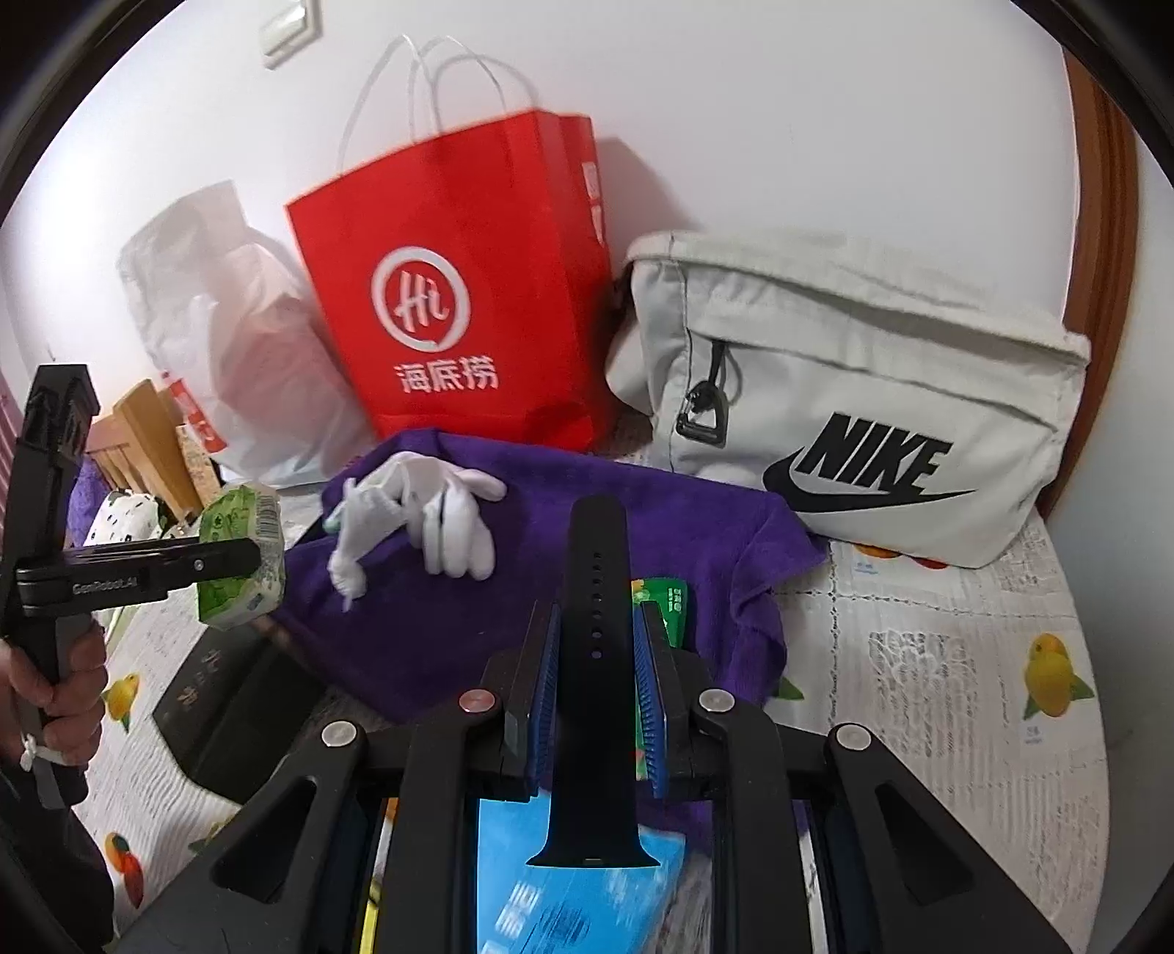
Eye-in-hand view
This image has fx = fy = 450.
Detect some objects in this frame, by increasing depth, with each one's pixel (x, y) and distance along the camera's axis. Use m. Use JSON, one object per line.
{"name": "white Nike bag", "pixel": [892, 403], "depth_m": 0.212}
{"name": "purple cloth", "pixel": [415, 640], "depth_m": 0.262}
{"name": "red paper bag", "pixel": [461, 279], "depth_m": 0.275}
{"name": "white glove", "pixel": [435, 500], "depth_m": 0.290}

